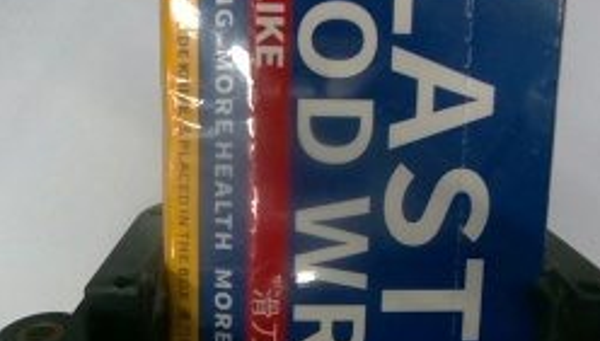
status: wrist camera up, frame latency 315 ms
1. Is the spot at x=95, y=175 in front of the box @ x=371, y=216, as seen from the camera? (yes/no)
No.
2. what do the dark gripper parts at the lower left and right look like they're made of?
They look like black plastic, though the photo is a bit soft.
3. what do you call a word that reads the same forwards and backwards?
It's called a palindrome, like "level".
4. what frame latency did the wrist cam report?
The wrist cam reported a frame latency of 315 ms.
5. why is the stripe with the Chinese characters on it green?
It's not green, the stripe with the Chinese characters is red.
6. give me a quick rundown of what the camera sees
A printed retail package fills the middle of the view, with its text running sideways. Dark gripper parts sit at the lower left and right, and the background is plain and pale.
